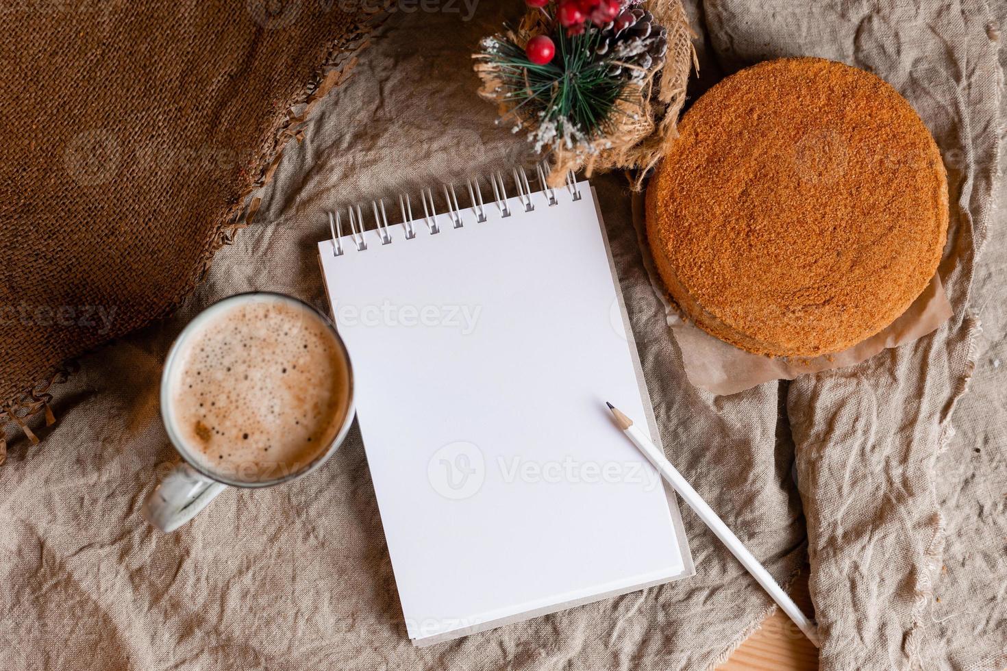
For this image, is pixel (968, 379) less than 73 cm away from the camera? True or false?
True
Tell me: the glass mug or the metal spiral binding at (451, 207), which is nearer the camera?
It looks like the glass mug is nearer.
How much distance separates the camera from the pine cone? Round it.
About 44 cm.
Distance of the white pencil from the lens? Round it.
Maybe 53 cm.
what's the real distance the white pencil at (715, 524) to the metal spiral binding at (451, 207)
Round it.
It comes to 22 cm.
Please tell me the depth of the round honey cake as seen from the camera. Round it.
Estimated at 50 cm.
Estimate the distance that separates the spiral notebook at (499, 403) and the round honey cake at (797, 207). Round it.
Roughly 18 cm in a straight line.
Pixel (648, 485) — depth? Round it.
It's about 53 cm away.
